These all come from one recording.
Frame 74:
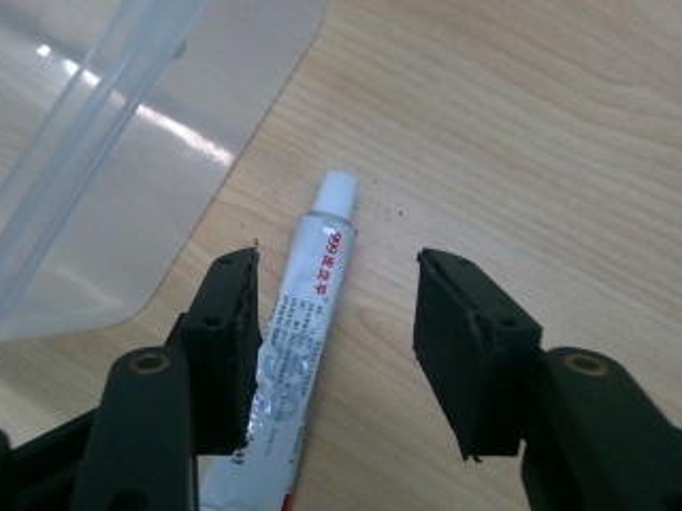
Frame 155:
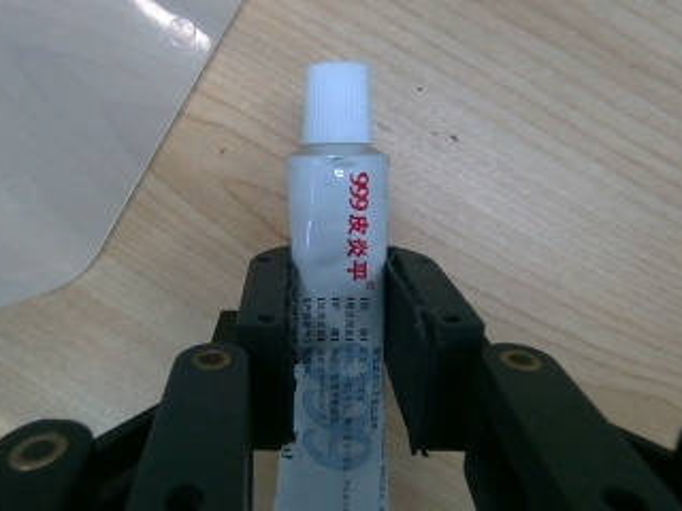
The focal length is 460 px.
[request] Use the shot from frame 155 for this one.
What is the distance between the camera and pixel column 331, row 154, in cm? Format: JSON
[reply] {"value_cm": 8.8}
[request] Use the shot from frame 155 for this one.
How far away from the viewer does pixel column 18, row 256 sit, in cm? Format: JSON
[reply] {"value_cm": 12.2}
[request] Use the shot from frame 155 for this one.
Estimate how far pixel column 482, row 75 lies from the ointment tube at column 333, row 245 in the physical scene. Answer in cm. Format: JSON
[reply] {"value_cm": 6.6}
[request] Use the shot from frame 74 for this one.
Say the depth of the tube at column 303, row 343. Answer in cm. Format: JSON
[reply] {"value_cm": 15.8}
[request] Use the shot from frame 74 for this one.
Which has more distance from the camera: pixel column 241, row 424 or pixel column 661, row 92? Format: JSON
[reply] {"value": "pixel column 661, row 92"}
